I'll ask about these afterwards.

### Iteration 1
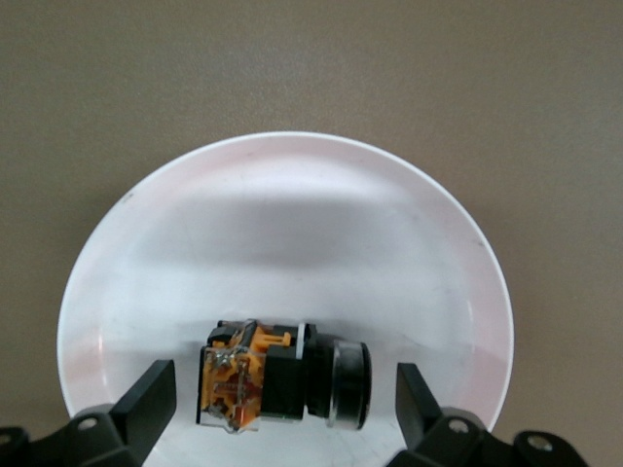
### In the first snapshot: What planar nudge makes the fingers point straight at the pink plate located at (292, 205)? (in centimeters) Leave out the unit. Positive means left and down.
[-0.2, -7.3]


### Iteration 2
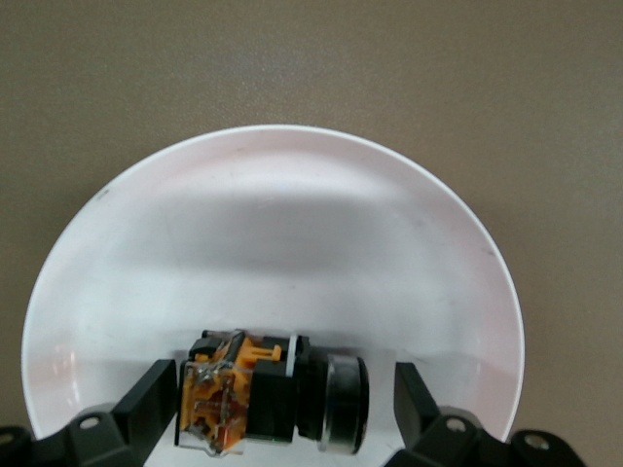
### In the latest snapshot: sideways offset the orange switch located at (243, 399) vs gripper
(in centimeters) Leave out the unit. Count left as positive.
+1.4


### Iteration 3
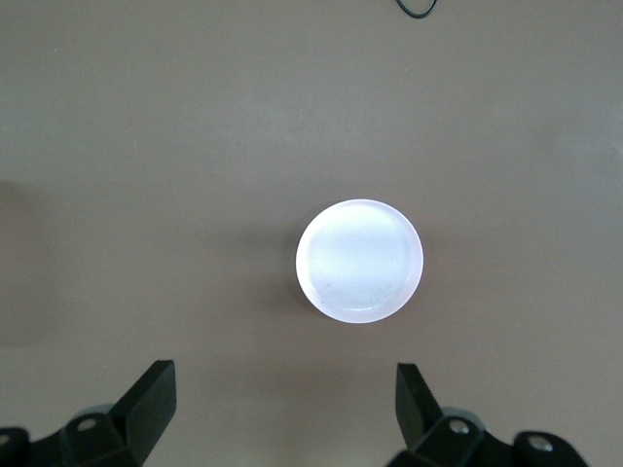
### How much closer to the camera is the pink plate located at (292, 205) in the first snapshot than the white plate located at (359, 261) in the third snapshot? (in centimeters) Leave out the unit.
40.8

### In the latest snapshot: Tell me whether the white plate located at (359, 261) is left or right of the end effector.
right

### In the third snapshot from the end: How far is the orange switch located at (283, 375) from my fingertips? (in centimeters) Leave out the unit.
1.9

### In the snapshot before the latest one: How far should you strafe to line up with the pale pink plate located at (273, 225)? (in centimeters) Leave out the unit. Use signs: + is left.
+0.5

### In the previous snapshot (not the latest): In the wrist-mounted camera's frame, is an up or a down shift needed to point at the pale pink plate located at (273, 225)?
up

